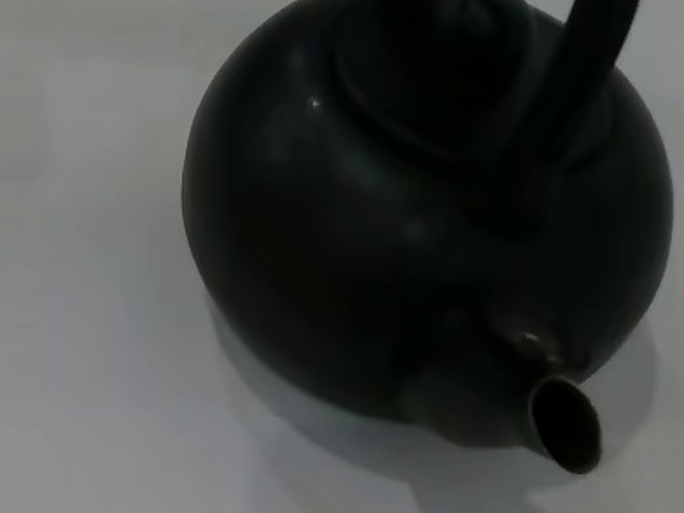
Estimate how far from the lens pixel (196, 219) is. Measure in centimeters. 26 cm.
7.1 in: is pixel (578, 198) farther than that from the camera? Yes.
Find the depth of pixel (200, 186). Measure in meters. 0.26 m.
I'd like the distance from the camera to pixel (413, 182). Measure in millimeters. 229 mm.
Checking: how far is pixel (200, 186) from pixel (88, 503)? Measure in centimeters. 8 cm.
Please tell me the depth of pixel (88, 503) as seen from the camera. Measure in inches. 10 in.
